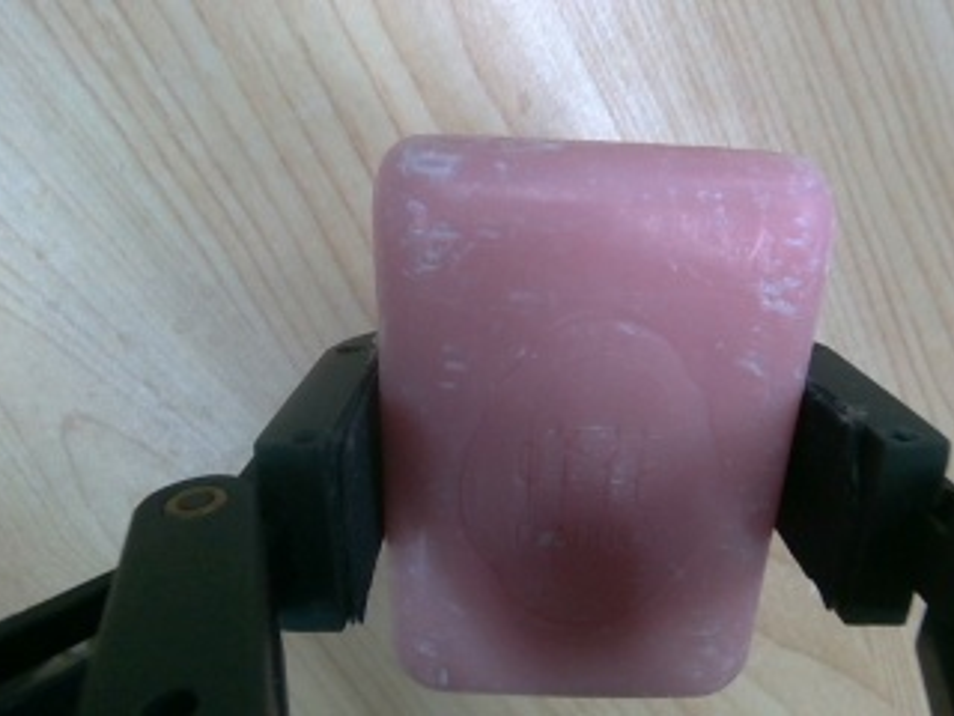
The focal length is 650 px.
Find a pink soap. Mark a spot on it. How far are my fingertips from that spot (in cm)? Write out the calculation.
Where the fingertips would meet: pixel (586, 407), depth ≈ 11.2 cm
Pink soap: pixel (603, 269), depth ≈ 7.0 cm
Ahead = object depth - fingertip depth = 7.0 - 11.2 = -4.2 cm
Right of the fingertips ≈ -0.2 cm
Down from the fingertips ≈ -1.8 cm
Distance = √(ahead² + right² + down²) = √((-4.2)² + (-0.2)² + (-1.8)²) = 4.6 cm
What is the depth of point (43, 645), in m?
0.062
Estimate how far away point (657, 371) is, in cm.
7.3
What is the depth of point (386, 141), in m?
0.127
